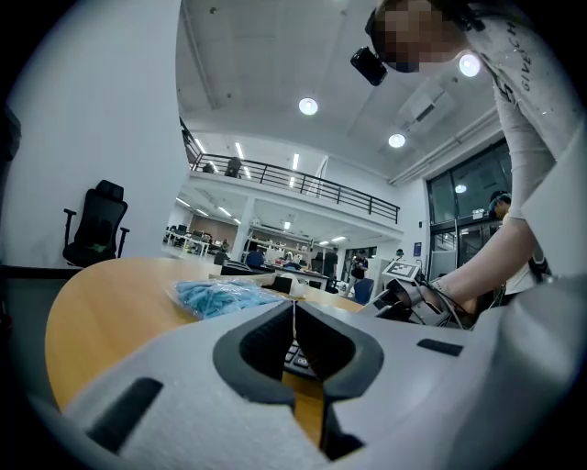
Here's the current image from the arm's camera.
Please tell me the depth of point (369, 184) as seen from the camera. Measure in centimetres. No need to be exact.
460 centimetres
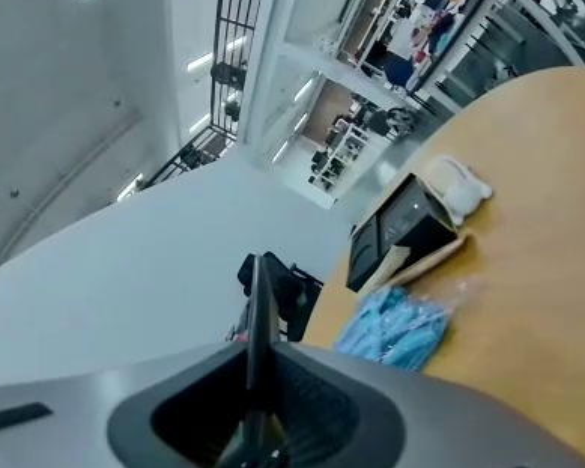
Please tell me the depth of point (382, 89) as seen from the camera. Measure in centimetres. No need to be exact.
304 centimetres
